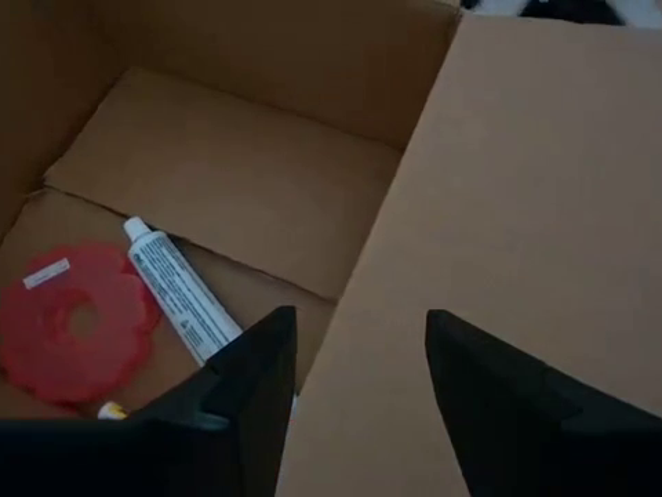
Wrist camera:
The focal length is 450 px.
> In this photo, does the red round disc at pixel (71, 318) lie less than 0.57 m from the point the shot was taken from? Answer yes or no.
yes
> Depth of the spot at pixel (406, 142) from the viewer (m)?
0.370 m
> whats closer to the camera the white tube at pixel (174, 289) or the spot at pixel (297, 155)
the white tube at pixel (174, 289)
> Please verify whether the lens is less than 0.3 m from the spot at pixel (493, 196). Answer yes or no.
yes
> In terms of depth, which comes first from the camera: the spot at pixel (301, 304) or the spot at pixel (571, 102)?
the spot at pixel (571, 102)
